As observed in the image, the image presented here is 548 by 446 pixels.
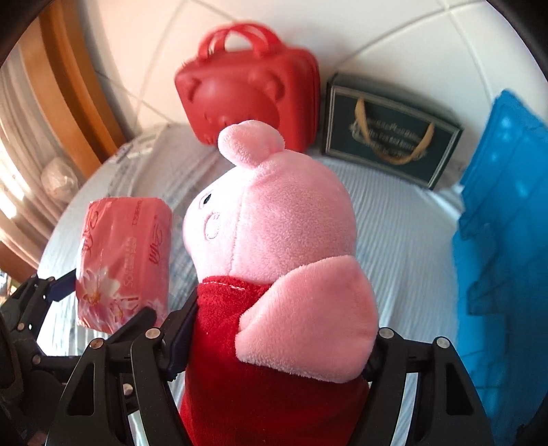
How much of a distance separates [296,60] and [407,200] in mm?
329

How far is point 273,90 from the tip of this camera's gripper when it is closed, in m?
0.309

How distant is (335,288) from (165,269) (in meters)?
0.127

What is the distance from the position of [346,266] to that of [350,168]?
403mm

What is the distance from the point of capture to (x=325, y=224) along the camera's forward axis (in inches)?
3.07

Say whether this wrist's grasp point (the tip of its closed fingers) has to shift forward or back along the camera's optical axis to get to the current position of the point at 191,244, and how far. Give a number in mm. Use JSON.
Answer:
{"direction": "back", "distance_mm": 22}

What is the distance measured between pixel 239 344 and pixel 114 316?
0.110 meters

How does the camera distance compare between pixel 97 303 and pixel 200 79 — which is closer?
pixel 97 303

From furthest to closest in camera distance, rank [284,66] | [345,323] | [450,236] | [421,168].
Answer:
[421,168] > [450,236] > [284,66] > [345,323]

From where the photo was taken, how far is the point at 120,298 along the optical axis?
112mm

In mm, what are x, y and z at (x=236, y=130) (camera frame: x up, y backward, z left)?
(47, -87, 15)

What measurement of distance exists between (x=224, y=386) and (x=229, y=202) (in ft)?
0.246

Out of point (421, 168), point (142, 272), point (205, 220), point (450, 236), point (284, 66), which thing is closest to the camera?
point (205, 220)

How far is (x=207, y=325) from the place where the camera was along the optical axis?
7.7 centimetres

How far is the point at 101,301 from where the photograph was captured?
0.110 metres

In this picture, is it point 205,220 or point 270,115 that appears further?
point 270,115

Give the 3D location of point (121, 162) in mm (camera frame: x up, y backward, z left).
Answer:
(228, -527, 479)

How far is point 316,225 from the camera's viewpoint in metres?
0.077

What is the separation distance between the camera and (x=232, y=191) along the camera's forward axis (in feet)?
0.299

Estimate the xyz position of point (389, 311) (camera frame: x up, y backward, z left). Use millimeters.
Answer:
(-112, -255, -173)

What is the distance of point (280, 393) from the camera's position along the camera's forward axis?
0.057m

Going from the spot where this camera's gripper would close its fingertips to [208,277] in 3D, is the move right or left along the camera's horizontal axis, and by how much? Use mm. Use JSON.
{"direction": "left", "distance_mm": 28}

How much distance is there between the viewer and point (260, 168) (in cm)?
8.5

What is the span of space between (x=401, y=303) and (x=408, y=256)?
8.2 cm

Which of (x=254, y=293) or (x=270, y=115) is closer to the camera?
(x=254, y=293)

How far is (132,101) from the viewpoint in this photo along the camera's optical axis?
1.747 ft

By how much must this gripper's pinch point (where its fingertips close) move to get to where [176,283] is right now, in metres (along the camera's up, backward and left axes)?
(-0.043, -0.180, 0.152)
